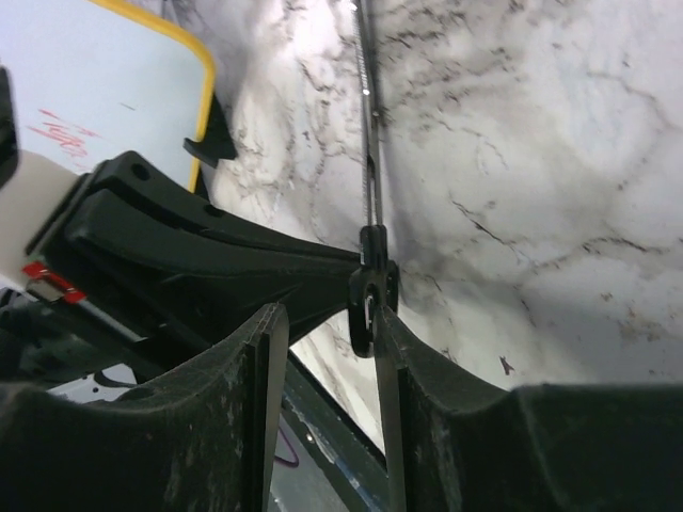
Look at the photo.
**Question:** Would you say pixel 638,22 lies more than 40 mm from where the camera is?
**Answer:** Yes.

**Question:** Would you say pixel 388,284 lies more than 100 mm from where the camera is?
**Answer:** Yes.

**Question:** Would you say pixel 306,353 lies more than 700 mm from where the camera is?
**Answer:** No.

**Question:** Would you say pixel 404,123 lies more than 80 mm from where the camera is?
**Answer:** Yes.

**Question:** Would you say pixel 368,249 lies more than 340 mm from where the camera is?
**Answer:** No.

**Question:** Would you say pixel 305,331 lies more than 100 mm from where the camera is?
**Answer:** Yes.

